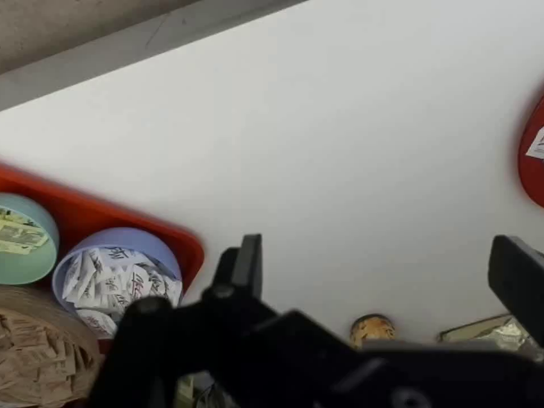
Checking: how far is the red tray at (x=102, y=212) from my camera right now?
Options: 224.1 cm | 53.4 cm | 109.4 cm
53.4 cm

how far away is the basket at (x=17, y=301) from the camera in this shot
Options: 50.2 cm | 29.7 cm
50.2 cm

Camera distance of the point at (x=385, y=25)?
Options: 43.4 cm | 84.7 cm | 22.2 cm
43.4 cm

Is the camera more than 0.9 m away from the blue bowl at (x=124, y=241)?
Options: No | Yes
No

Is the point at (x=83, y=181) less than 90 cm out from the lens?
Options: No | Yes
Yes

